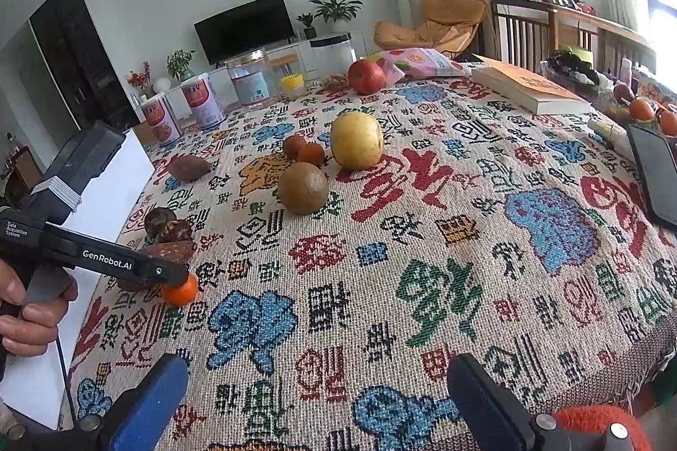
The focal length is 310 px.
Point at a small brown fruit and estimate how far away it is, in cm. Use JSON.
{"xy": [303, 188], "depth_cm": 26.8}
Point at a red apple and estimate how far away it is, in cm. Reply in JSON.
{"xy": [364, 75], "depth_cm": 45.6}
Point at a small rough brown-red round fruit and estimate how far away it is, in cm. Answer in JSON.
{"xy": [311, 154], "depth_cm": 34.0}
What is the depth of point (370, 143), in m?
0.28
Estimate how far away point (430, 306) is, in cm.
19.5
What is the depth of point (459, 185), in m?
0.27
